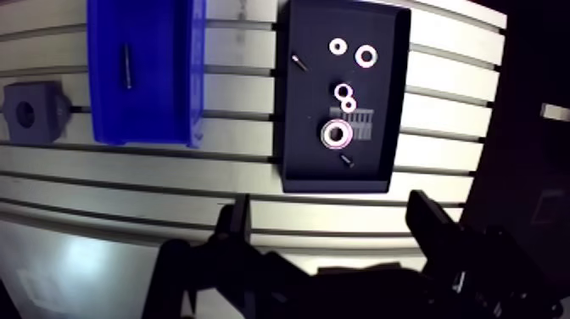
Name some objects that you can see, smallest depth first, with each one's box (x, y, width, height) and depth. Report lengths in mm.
gray plastic block: [3, 81, 67, 63]; 318 mm
black tray: [276, 0, 135, 193]; 320 mm
metal screw: [123, 44, 9, 46]; 322 mm
metal ring: [355, 45, 22, 24]; 323 mm
metal ring: [329, 38, 19, 18]; 323 mm
blue plastic bin: [87, 0, 118, 148]; 323 mm
metal ring: [321, 119, 33, 30]; 347 mm
metal ring: [341, 98, 16, 16]; 347 mm

